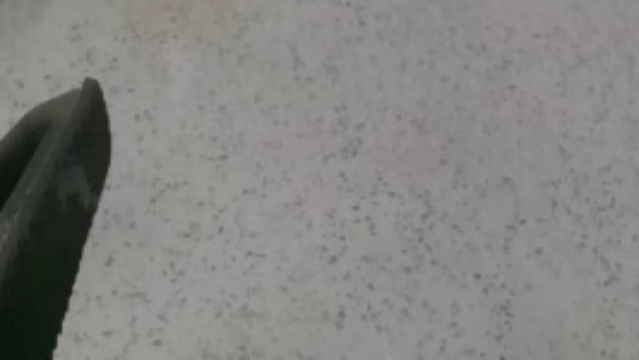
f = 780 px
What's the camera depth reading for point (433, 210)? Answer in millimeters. 350
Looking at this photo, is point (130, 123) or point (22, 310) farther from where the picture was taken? point (130, 123)
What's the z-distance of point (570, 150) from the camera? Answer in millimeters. 378
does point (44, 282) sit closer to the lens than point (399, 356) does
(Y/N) Y
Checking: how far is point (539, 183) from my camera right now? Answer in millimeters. 362
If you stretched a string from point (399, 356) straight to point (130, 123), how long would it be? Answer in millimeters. 176
